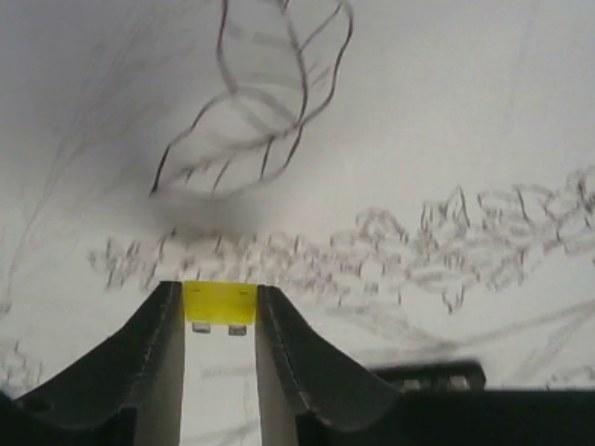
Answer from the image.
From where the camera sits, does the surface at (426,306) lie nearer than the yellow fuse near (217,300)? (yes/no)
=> No
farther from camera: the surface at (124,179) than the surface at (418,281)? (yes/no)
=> No
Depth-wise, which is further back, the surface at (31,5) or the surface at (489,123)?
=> Checking the surface at (31,5) against the surface at (489,123), the farther from the camera turns out to be the surface at (489,123).
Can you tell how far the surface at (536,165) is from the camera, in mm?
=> As far as I can tell, the surface at (536,165) is 156 mm from the camera.
